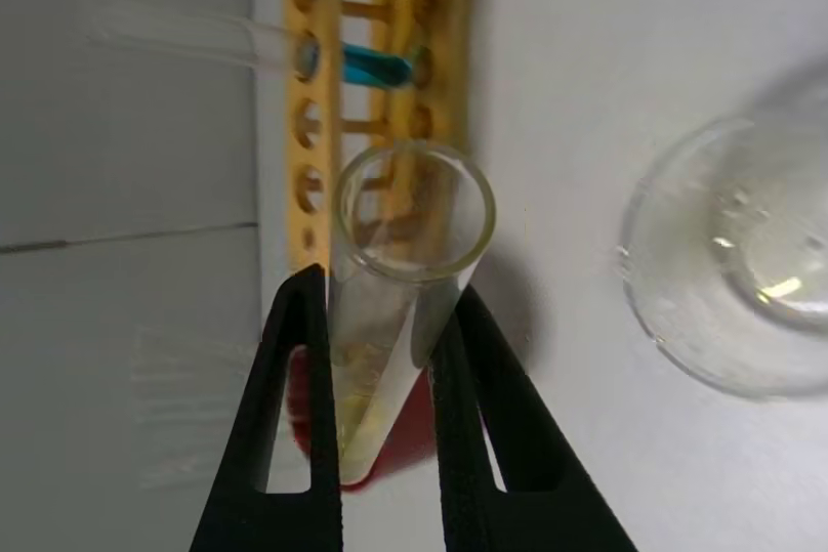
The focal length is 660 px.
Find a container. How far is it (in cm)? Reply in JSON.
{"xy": [647, 287], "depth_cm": 27.1}
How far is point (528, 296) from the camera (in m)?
0.323
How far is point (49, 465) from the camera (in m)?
0.480
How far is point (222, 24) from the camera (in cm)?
47.5
